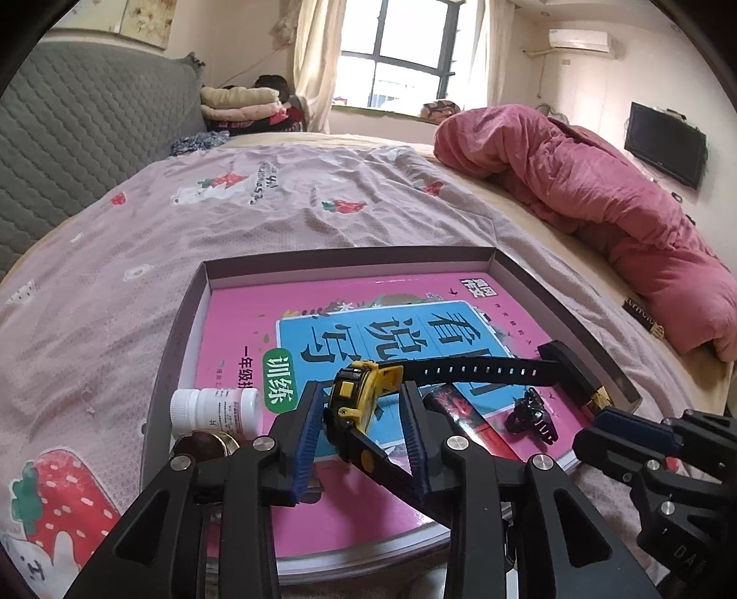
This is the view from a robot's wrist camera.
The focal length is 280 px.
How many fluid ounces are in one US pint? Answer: 16 fluid ounces
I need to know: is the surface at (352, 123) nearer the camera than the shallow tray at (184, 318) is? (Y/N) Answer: N
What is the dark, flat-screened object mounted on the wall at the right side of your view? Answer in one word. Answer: Television
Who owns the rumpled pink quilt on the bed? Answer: I can't tell who owns the quilt from a photo.
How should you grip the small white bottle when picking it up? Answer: Gently, around its sides
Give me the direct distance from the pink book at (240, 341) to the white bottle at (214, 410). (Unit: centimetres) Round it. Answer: approx 8cm
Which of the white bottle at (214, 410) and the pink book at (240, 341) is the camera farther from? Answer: My answer is the pink book.
